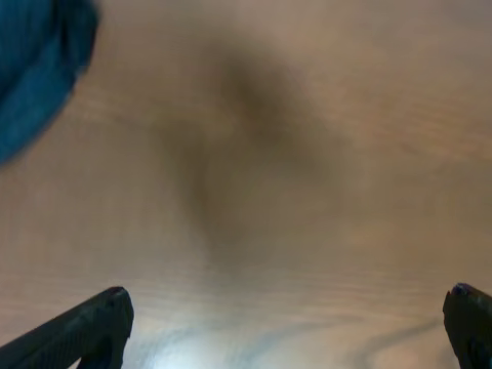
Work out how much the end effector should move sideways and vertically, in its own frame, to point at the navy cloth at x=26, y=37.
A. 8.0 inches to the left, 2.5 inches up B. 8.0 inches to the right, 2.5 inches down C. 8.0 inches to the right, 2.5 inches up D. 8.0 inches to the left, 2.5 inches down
A.
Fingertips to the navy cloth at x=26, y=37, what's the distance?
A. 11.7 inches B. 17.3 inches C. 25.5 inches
A.
